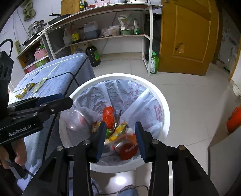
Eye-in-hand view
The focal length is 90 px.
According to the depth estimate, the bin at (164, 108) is seven inches from the camera.
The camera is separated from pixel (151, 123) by nine inches.
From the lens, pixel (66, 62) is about fourteen inches away.
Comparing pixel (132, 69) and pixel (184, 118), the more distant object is pixel (132, 69).
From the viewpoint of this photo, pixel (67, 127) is seven inches away.
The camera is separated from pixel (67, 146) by five inches.
